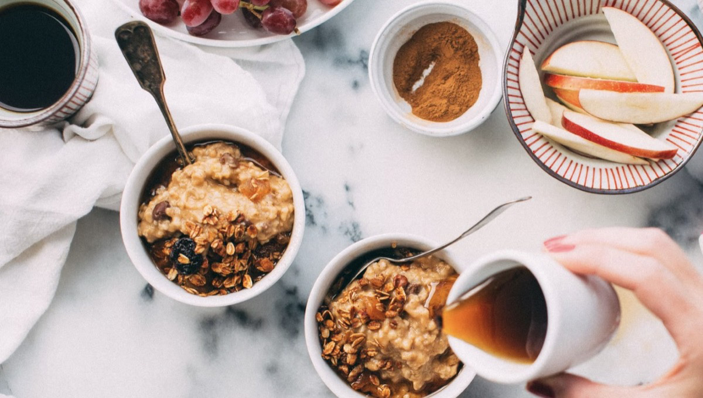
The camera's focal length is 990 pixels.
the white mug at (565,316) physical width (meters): 0.060
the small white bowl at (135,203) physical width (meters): 0.112
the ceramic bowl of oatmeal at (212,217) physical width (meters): 0.112
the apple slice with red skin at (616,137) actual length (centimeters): 7.4
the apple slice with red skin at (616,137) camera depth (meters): 0.619
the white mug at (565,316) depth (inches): 18.5
